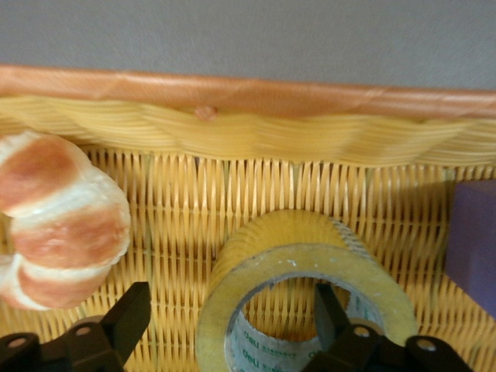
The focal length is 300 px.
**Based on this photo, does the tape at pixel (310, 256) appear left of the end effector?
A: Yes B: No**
B

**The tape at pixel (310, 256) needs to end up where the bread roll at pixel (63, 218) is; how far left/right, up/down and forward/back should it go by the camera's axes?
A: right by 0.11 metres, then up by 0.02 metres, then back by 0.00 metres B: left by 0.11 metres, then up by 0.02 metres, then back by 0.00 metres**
B

